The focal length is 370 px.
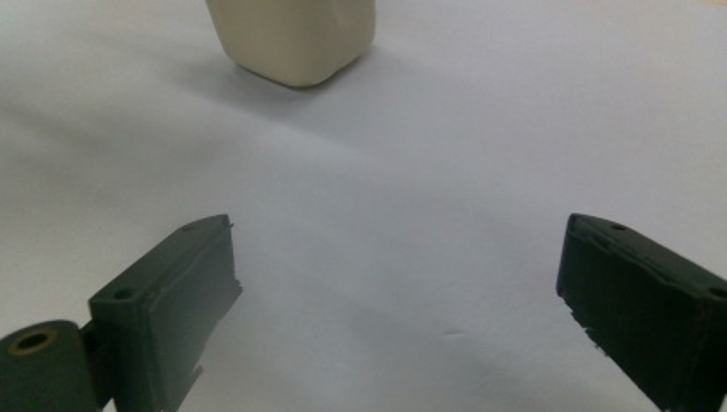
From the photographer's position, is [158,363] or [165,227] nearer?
[158,363]

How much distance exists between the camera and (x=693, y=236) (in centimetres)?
15.5

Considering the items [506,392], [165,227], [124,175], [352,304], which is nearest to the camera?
[506,392]

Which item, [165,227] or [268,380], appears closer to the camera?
[268,380]

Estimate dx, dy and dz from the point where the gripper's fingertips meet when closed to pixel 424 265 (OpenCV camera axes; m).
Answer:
(0.016, 0.017, 0.038)

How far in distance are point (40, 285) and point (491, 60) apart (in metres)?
0.265

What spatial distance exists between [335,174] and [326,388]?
0.096m

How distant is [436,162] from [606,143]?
0.294ft

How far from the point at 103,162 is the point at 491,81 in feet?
0.730

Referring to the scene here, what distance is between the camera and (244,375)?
0.126 m

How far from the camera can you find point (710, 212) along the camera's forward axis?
0.534ft

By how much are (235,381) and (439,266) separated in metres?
0.085

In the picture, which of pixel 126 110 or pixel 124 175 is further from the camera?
pixel 126 110

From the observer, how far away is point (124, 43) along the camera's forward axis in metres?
0.268

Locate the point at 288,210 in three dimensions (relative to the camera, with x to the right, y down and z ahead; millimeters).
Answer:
(-33, 2, 169)

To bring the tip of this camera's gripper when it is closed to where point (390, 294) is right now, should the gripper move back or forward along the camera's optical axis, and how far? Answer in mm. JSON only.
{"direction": "forward", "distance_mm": 30}

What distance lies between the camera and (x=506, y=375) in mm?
124

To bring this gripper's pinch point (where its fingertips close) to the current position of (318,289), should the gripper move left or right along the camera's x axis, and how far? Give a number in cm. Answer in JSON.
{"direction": "left", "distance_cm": 2.6}

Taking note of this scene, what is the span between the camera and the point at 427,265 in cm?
15.0

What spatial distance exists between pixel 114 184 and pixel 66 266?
0.046 metres

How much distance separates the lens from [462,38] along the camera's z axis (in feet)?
0.852

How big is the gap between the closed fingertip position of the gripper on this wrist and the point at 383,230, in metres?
0.049

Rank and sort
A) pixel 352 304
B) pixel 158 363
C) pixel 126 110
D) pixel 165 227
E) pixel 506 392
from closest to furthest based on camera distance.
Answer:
pixel 158 363 < pixel 506 392 < pixel 352 304 < pixel 165 227 < pixel 126 110

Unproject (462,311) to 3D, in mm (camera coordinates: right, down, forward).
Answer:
(37, 39, 137)

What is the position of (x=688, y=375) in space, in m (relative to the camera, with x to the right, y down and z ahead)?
(0.053, 0.028, 0.061)

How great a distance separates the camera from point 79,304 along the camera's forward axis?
0.472 feet

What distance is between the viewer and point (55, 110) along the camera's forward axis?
0.727 feet
